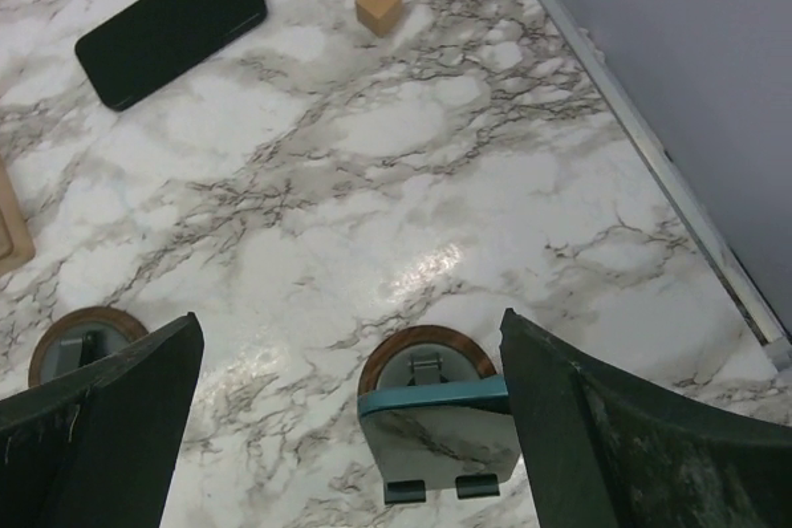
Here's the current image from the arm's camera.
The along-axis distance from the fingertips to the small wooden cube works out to 29.7 centimeters.
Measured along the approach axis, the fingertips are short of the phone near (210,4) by 32.8 centimeters.
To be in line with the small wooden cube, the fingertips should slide 1.6 centimeters right.
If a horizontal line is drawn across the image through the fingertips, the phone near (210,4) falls above it.
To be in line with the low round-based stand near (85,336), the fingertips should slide 18.8 centimeters left.
